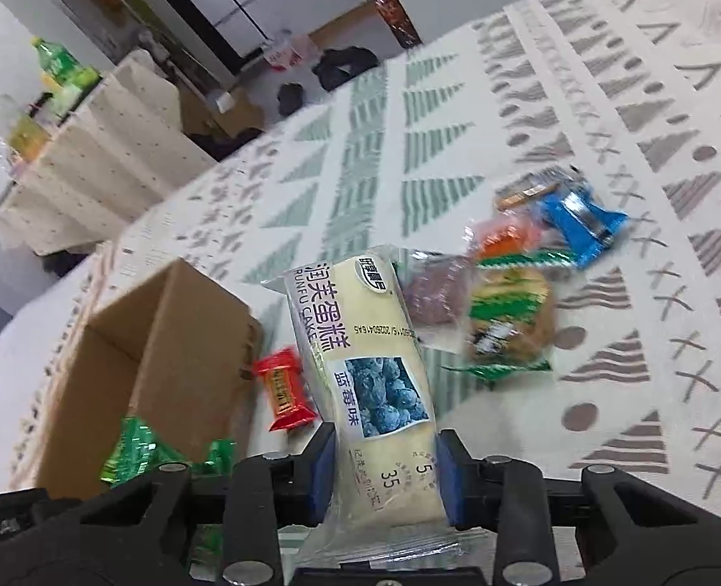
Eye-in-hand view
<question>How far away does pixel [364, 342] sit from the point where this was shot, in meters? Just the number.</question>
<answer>0.147</answer>
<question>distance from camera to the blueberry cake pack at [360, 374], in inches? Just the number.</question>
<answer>5.5</answer>
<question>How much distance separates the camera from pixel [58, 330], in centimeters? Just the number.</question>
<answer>79.8</answer>
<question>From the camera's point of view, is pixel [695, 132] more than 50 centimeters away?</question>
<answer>No</answer>
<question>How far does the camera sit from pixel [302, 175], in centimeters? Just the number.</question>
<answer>53.4</answer>
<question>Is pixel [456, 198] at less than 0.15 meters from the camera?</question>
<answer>No</answer>
